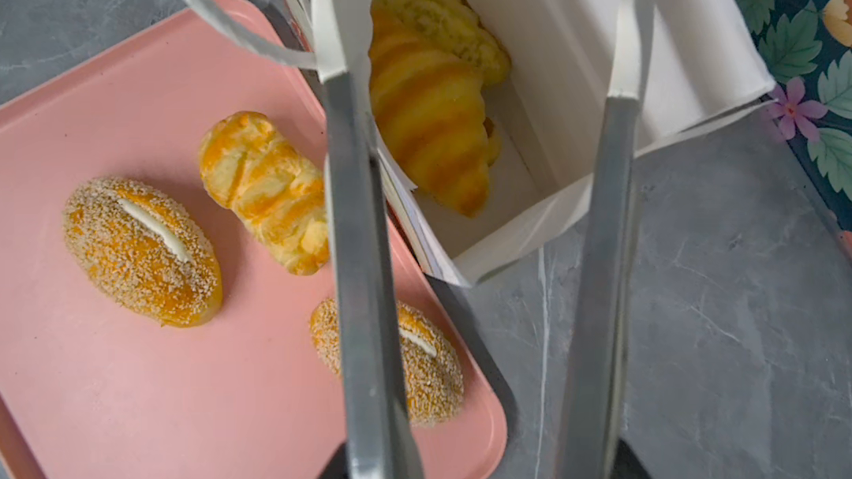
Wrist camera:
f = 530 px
**Question:** In the image, to move the pink tray at (167, 436) to the pastry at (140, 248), is the direction down or up?
**Answer:** Up.

**Question:** Which side of the jaws is the pastry on in the picture, left or right?
**Answer:** Left.

**Question:** Can you tell me which way the gripper should slide sideways to line up with the pink tray at (167, 436)?
**Answer:** Left.

